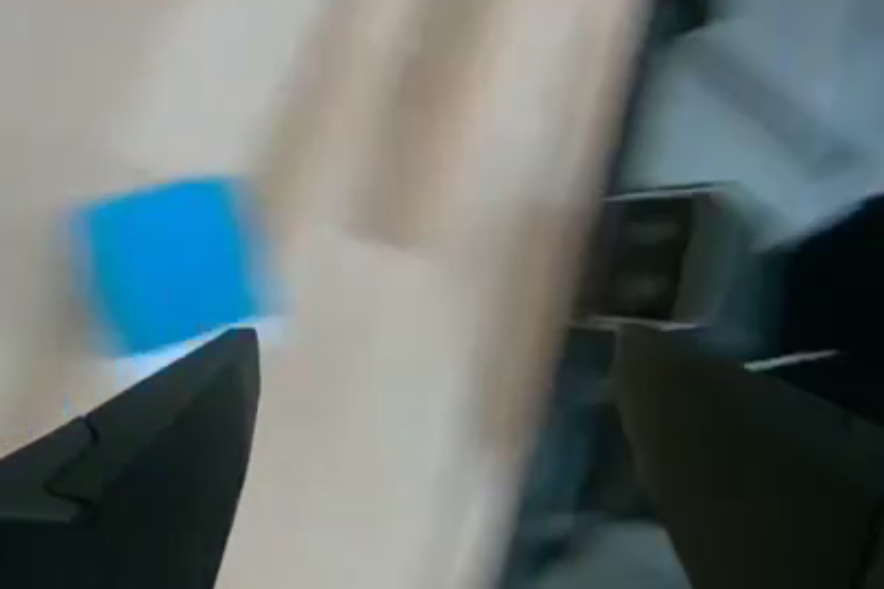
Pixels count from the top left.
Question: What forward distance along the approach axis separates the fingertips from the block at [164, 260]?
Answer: The block at [164, 260] is 1.5 in ahead.

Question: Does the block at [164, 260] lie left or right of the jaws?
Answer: That's left.

